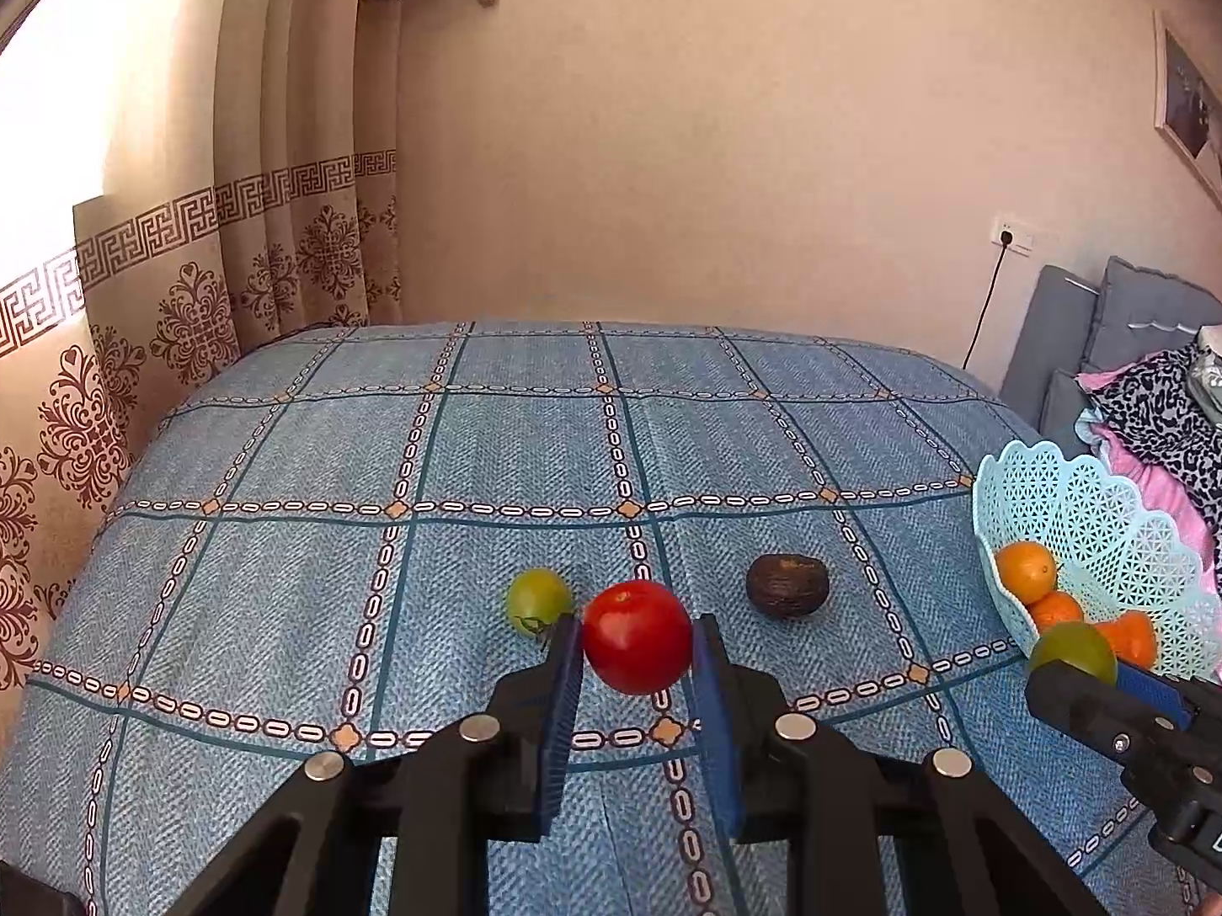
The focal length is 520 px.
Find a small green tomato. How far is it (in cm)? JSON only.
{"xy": [537, 597], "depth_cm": 20.9}
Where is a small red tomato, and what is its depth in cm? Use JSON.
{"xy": [636, 627], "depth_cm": 12.1}
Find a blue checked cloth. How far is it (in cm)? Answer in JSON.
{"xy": [294, 582], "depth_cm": 21.2}
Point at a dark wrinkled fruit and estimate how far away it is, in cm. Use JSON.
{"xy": [786, 586], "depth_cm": 22.4}
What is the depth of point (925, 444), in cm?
36.9
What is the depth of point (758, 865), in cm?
14.9
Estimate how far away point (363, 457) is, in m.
0.288
